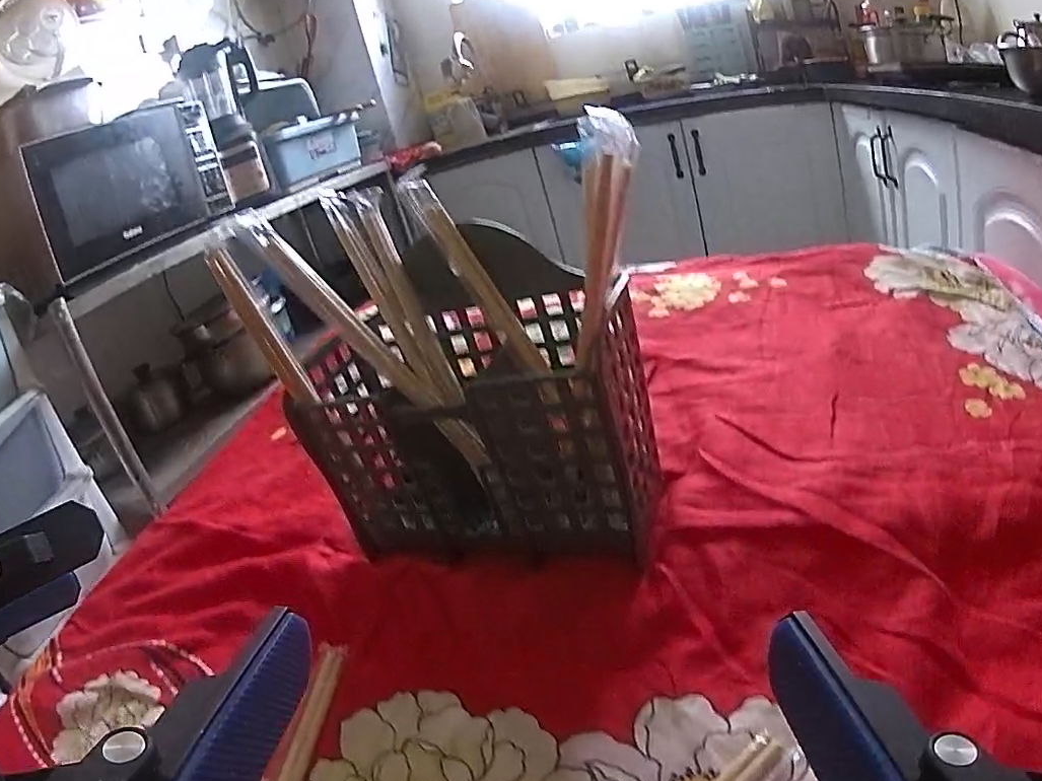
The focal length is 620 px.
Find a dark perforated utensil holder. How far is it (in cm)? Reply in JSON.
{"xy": [570, 479], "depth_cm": 28.4}
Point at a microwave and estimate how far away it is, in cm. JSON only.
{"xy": [90, 195], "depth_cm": 78.2}
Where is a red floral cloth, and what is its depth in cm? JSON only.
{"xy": [886, 456], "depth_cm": 28.7}
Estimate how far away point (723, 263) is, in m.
0.607
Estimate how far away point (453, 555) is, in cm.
33.2
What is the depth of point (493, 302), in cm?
30.2
